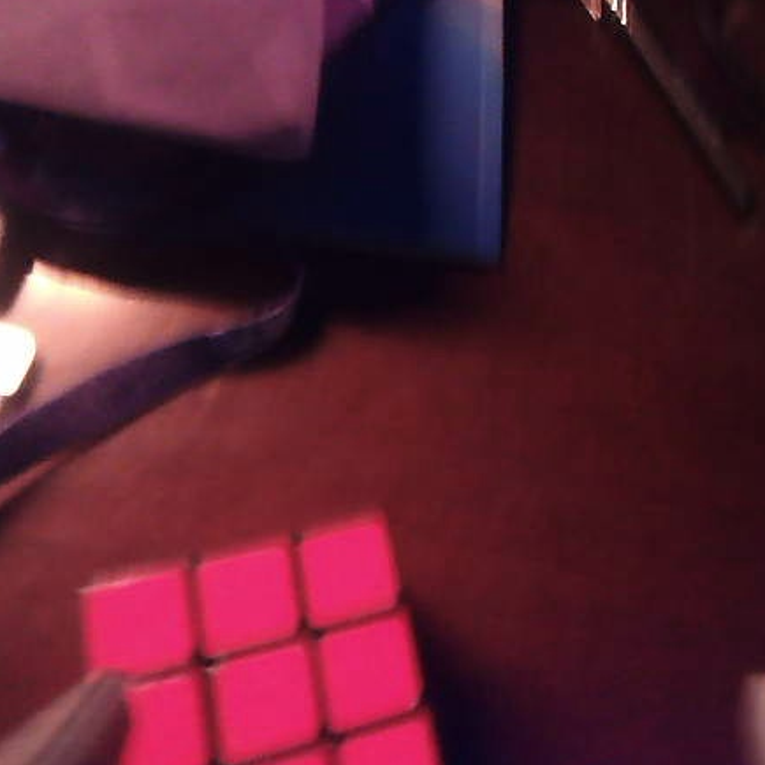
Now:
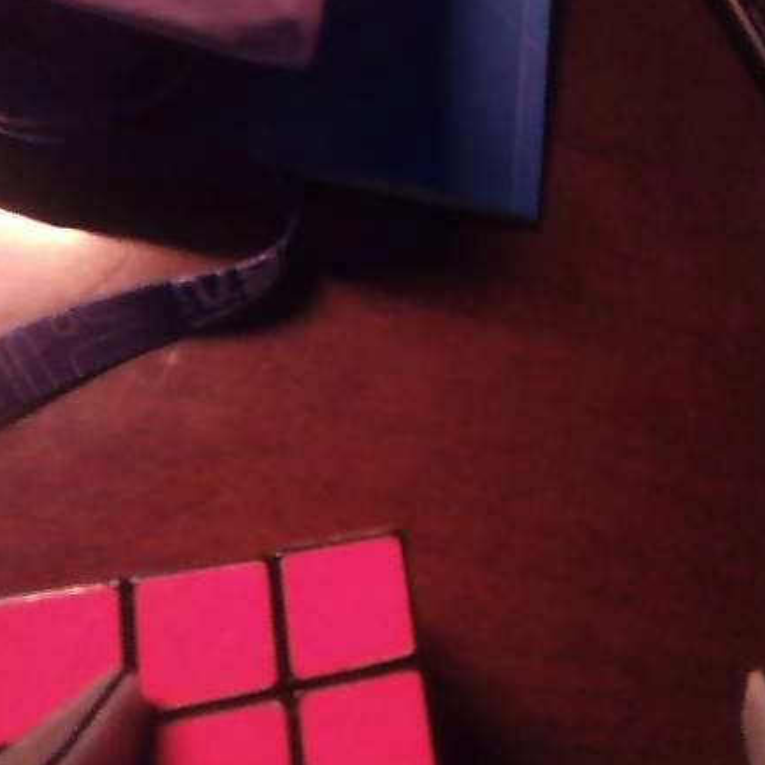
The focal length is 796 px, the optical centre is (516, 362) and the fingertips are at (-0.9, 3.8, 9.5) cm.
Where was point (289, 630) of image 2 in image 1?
[305, 593]
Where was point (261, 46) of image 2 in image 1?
[268, 146]
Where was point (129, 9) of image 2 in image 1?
[170, 126]
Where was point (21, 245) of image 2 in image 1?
[90, 312]
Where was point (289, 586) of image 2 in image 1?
[304, 562]
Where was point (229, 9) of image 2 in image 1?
[244, 121]
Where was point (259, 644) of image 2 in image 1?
[284, 604]
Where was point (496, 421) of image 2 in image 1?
[472, 430]
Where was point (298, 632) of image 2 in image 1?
[311, 594]
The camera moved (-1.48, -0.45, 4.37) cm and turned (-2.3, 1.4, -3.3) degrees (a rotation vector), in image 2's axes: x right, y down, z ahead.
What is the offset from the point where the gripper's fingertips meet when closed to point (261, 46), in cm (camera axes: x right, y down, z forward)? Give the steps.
Match in image 1: (268, 146)
Lens distortion: small
Corrected for the turn = (268, 146) rotated by (2.3, -1.4, 3.3) degrees = (257, 95)
Parallax in y = 95 - 46 = 49 px
Pixels from centre = 95 - 362 = -267 px
Depth = (focal length · move down - pixels from centre · move ahead) / parallax = (796 · (-0.45) - (-267) · 4.37) / 49 = (-358.2 - (-1166.79)) / 49 = 808.59 / 49 = 16.5 cm
Right of the camera = (x - centre x) · depth / focal length = (261 - 516) · 16.5 / 796 = -5.3 cm
Down from the camera = (y - centre y) · depth / focal length = (46 - 362) · 16.5 / 796 = -6.6 cm
Offset = (right, down, depth) - fingertips = (-5.3, -6.6, 16.5) - (-0.9, 3.8, 9.5) = (-4.4, -10.4, 7.0) cm
Would the fingertips close on that exact spot? no
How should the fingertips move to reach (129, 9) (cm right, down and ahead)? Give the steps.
Match in image 1: (170, 126)
Lens distortion: small
Corrected for the turn = (170, 126) rotated by (2.3, -1.4, 3.3) degrees = (157, 67)
Parallax in y = 67 - 9 = 58 px
Pixels from centre = 67 - 362 = -295 px
Depth = (focal length · move down - pixels from centre · move ahead) / parallax = (796 · (-0.45) - (-295) · 4.37) / 58 = (-358.2 - (-1289.15)) / 58 = 930.95 / 58 = 16.1 cm
Right of the camera = (x - centre x) · depth / focal length = (129 - 516) · 16.1 / 796 = -7.8 cm
Down from the camera = (y - centre y) · depth / focal length = (9 - 362) · 16.1 / 796 = -7.1 cm
Offset = (right, down, depth) - fingertips = (-7.8, -7.1, 16.1) - (-0.9, 3.8, 9.5) = (-6.9, -10.9, 6.6) cm
Would the fingertips close on that exact spot? no
